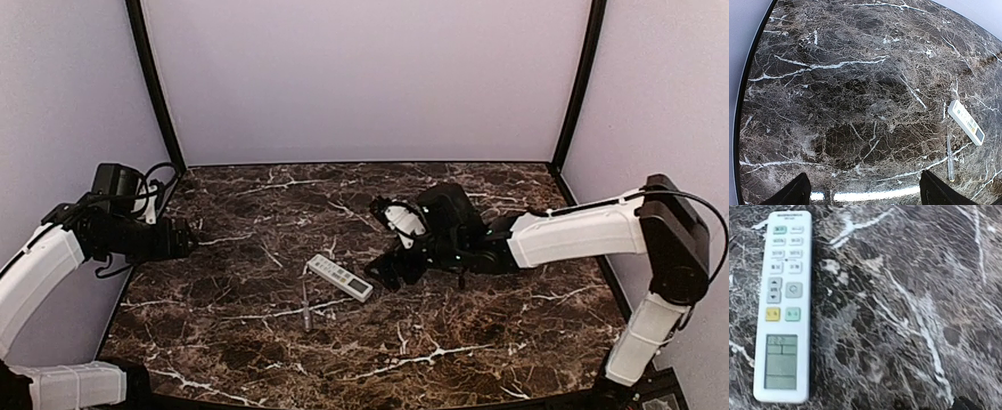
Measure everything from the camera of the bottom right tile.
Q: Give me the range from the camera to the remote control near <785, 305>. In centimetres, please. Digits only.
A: 20.2
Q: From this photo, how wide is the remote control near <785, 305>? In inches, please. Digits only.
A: 1.4
